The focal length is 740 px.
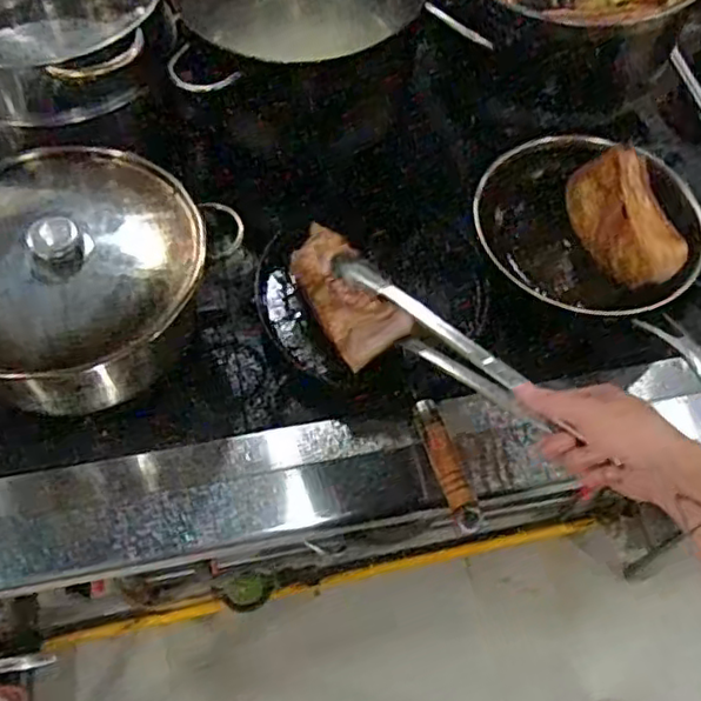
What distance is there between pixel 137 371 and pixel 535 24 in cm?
57.2

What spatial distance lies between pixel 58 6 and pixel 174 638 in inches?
43.65

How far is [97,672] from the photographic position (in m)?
1.355

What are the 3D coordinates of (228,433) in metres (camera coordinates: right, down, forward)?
(-0.124, 0.084, 0.749)

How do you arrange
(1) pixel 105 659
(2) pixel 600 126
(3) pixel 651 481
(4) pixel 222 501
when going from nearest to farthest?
(3) pixel 651 481 → (4) pixel 222 501 → (2) pixel 600 126 → (1) pixel 105 659

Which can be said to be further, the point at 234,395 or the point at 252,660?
the point at 252,660

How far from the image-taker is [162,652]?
140.5cm

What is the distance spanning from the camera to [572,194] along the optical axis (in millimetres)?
842

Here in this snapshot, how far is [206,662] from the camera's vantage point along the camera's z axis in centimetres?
143.5

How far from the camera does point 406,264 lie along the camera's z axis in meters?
0.866

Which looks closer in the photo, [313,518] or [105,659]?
[313,518]

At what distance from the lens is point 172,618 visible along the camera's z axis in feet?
4.684

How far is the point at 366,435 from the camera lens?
75.5 centimetres

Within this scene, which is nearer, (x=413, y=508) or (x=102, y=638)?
(x=413, y=508)

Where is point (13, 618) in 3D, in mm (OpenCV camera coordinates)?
(-581, 461, 1270)

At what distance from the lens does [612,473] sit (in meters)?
0.576

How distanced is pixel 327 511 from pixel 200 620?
2.734 feet

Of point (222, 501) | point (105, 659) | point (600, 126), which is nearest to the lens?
point (222, 501)

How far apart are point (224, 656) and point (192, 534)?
849mm

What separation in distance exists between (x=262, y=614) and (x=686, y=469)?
1.153 meters

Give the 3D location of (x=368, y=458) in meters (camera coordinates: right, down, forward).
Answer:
(0.019, 0.110, 0.757)

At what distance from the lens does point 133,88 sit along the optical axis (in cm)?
84.3

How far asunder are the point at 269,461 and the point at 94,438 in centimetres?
17.5
